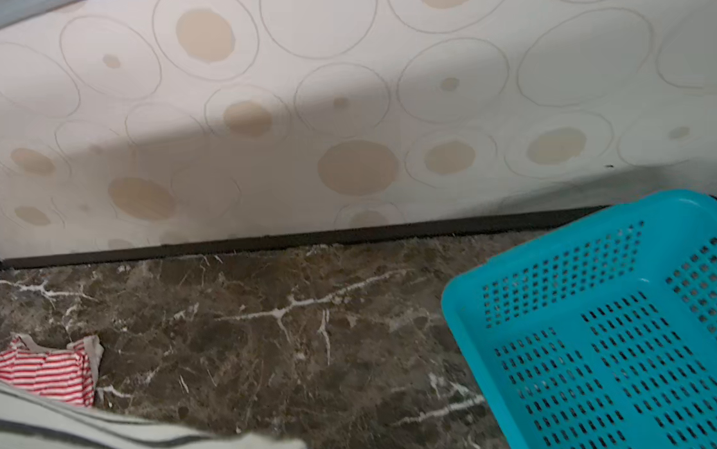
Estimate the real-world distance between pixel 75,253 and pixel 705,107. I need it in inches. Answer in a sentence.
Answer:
That's roughly 35.9 inches.
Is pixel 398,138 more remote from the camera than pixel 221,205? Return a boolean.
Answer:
False
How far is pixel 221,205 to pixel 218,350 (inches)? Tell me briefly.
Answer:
approx 7.8 inches
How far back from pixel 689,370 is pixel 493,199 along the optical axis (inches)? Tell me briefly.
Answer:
5.0 inches.
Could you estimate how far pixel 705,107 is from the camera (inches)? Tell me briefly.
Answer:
About 19.7 inches from the camera.
